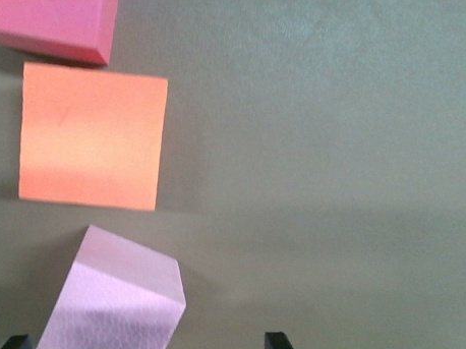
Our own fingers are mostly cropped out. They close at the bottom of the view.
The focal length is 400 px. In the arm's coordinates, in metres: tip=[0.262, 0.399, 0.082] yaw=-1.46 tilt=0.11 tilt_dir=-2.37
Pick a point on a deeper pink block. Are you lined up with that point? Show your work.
Deeper pink block: pixel (39, 2)
Spot straight below the gripper: (149, 308)
Gap right in the image ≈ -0.042 m
Gap up in the image ≈ 0.137 m
Image right, in the arm's axes = (cos(yaw), sin(yaw)) = (cos(-1.46), sin(-1.46)) = (0.111, -0.994)
Image up, in the arm's axes = (-sin(yaw), cos(yaw)) = (0.994, 0.111)
Move = gap right × image right + gap up × image up = -0.042 × (0.111, -0.994) + 0.137 × (0.994, 0.111) = (0.132, 0.057) m
Goal = tip + move = (0.262, 0.399) + (0.132, 0.057) = (0.394, 0.456) m
Distance to move = √(0.132² + 0.057²) = 0.144 m
Lined up (within 0.02 m)? 0.144 ≥ 0.02, so no
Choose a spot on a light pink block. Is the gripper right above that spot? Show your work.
Light pink block: pixel (110, 314)
Spot straight below the gripper: (149, 308)
Gap right in the image ≈ -0.019 m
Gap up in the image ≈ -0.002 m
Image right, in the arm's axes = (cos(yaw), sin(yaw)) = (cos(-1.46), sin(-1.46)) = (0.111, -0.994)
Image up, in the arm's axes = (-sin(yaw), cos(yaw)) = (0.994, 0.111)
Move = gap right × image right + gap up × image up = -0.019 × (0.111, -0.994) + (-0.002) × (0.994, 0.111) = (-0.004, 0.019) m
Goal = tip + move = (0.262, 0.399) + (-0.004, 0.019) = (0.258, 0.418) m
Distance to move = √((-0.004)² + 0.019²) = 0.019 m
Lined up (within 0.02 m)? 0.019 < 0.02, so yes
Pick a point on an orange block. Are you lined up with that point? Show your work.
Orange block: pixel (92, 136)
Spot straight below the gripper: (149, 308)
Gap right in the image ≈ -0.023 m
Gap up in the image ≈ 0.082 m
Image right, in the arm's axes = (cos(yaw), sin(yaw)) = (cos(-1.46), sin(-1.46)) = (0.111, -0.994)
Image up, in the arm's axes = (-sin(yaw), cos(yaw)) = (0.994, 0.111)
Move = gap right × image right + gap up × image up = -0.023 × (0.111, -0.994) + 0.082 × (0.994, 0.111) = (0.079, 0.032) m
Goal = tip + move = (0.262, 0.399) + (0.079, 0.032) = (0.341, 0.431) m
Distance to move = √(0.079² + 0.032²) = 0.085 m
Lined up (within 0.02 m)? 0.085 ≥ 0.02, so no
